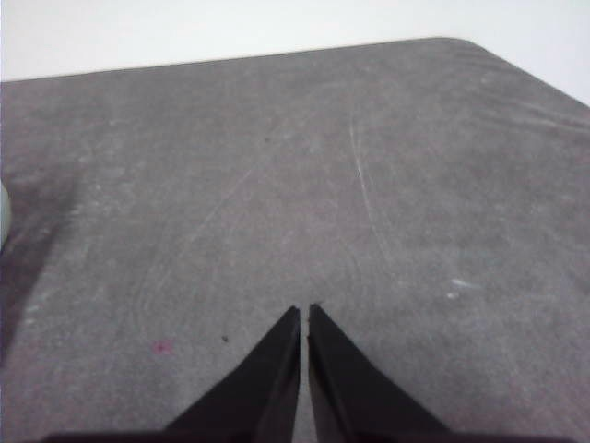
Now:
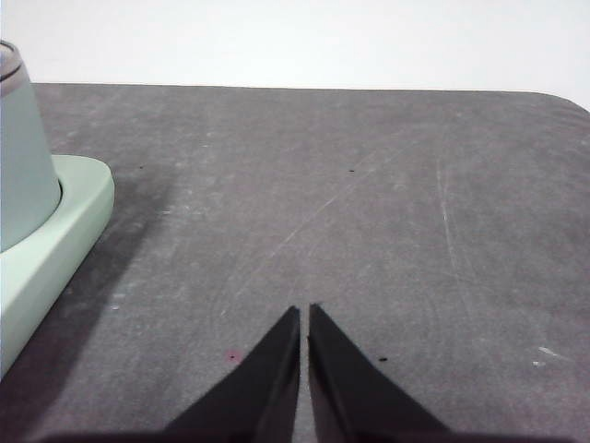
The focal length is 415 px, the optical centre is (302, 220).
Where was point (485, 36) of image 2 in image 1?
out of view
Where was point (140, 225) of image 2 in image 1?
[47, 231]
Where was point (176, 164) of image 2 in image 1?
[80, 160]
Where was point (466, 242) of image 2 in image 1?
[381, 193]
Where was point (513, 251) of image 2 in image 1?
[424, 195]
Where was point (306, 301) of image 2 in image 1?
[232, 279]
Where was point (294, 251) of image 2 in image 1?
[215, 230]
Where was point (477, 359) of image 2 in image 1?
[397, 302]
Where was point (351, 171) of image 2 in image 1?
[267, 140]
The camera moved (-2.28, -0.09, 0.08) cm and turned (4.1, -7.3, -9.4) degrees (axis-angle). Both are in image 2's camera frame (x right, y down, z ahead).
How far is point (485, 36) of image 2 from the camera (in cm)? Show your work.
In image 1: out of view, so can't triangulate
Depth ≈ 63.9 cm
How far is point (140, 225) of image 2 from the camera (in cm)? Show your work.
In image 1: (47, 231)
Lens distortion: small
With the camera's turn undone = (47, 231) rotated by (-4.1, 7.3, 9.4) degrees = (114, 224)
Shift in x = 114 - 140 = -26 px
Pixels from centre = 114 - 302 = -188 px
Depth = (focal length × move right - pixels from centre × move ahead) / shift = (415 × (-2.28) - (-188) × 0.08) / (-26) = (-946.2 - (-15.04)) / (-26) = -931.16 / (-26) = 35.8 cm
